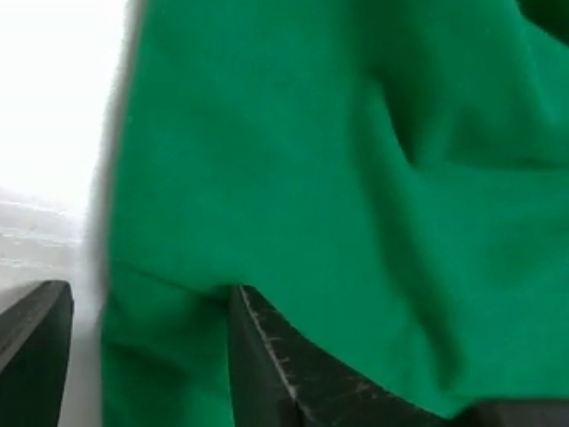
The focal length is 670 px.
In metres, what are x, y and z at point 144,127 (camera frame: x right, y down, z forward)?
(-0.030, -0.019, 0.142)

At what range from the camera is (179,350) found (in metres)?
0.156

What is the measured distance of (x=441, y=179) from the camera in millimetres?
185

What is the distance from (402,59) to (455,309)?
71 millimetres

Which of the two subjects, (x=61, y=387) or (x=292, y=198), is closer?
(x=61, y=387)

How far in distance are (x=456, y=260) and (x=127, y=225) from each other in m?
0.094

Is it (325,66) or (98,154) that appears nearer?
(98,154)

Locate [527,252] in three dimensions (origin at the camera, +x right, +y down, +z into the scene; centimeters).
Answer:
(6.9, 1.1, 20.4)

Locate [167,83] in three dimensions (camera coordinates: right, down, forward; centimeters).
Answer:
(-2.5, -2.8, 14.2)

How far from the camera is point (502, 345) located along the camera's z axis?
0.207 metres

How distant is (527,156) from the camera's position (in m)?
0.191

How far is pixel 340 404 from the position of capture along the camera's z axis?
8.2cm

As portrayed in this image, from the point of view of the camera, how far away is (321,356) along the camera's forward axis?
10.2cm

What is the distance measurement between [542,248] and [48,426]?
0.154 m

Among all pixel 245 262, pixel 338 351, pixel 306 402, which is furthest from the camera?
pixel 338 351

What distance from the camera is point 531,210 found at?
20.3 centimetres

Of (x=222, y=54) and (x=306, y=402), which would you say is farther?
(x=222, y=54)

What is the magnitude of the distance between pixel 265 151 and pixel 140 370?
0.060 meters

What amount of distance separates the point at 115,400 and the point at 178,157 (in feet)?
0.195

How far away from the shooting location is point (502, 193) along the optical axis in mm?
196

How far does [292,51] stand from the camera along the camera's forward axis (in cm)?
15.6

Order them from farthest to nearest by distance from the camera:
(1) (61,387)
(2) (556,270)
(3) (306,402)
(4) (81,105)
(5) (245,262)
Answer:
1. (2) (556,270)
2. (5) (245,262)
3. (4) (81,105)
4. (1) (61,387)
5. (3) (306,402)

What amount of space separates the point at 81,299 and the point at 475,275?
110 mm
